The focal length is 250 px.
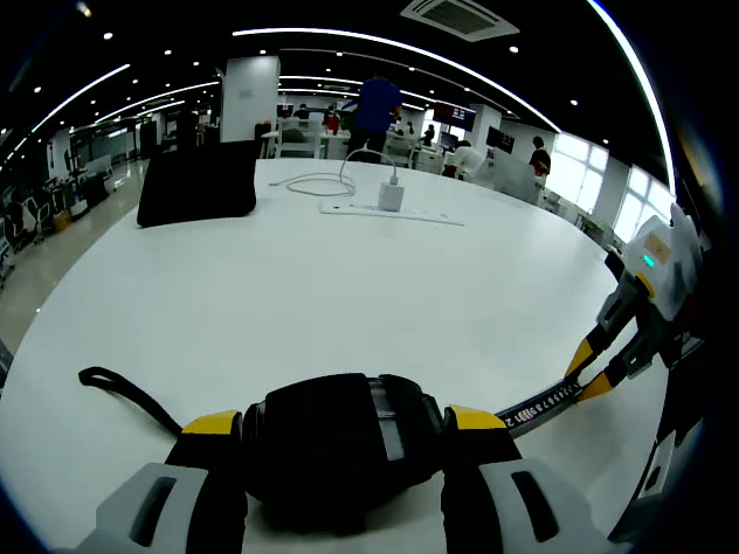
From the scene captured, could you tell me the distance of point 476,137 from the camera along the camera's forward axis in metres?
5.047

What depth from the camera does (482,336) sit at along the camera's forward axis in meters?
0.226

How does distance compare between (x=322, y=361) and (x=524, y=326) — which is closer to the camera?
(x=322, y=361)

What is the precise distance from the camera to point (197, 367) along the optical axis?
0.144m

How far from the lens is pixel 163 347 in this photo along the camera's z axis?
14.6 centimetres

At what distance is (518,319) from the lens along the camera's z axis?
258 millimetres

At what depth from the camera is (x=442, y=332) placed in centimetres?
22.2

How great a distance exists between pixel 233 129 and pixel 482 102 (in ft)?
19.696

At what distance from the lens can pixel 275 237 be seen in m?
0.317

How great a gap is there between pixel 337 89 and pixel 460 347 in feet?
22.171

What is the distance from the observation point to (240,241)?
0.297m

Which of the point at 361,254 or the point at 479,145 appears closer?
the point at 361,254

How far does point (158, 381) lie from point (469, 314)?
29.5 centimetres

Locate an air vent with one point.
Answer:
[454, 13]

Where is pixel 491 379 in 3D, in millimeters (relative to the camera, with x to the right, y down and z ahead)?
(107, 86, 183)

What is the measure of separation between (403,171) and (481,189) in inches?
14.89

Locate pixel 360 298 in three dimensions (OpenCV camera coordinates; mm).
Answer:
(-9, 21, 242)

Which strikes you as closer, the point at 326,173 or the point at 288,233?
the point at 288,233
